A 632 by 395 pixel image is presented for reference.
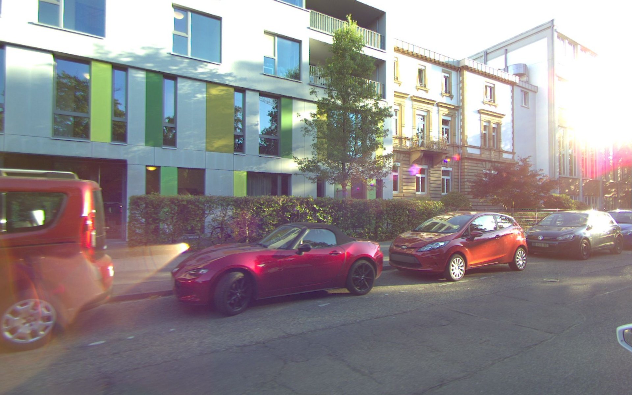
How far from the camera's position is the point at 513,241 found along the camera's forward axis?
8084mm

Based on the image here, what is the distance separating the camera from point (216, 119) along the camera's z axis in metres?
14.6

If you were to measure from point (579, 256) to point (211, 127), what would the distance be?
1420 centimetres

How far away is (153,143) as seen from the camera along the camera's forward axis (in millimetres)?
13287

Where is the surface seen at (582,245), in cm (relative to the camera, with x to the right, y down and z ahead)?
(831, 136, 1019)

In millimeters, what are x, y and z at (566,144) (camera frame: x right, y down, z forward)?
(23488, -5095, 30763)

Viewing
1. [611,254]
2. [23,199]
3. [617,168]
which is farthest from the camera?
[617,168]

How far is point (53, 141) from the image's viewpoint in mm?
11678

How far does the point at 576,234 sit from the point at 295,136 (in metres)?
12.0

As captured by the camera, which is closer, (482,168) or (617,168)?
(482,168)

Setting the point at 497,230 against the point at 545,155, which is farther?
the point at 545,155

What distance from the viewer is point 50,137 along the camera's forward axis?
11.6 m

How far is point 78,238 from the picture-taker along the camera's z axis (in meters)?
3.76

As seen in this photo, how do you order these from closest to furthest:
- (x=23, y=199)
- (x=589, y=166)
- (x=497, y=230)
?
(x=23, y=199)
(x=497, y=230)
(x=589, y=166)

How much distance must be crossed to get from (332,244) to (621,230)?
13.3 meters

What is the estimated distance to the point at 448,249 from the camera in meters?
6.91

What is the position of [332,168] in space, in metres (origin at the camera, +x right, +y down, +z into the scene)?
(0.63, -1.38, 14.68)

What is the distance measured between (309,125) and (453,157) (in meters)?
15.1

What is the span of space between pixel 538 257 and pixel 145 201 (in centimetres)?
1139

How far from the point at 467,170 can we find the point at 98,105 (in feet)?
78.5

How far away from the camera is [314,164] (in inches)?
572

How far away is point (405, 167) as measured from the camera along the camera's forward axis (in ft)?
74.7

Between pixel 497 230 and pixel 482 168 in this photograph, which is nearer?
pixel 497 230
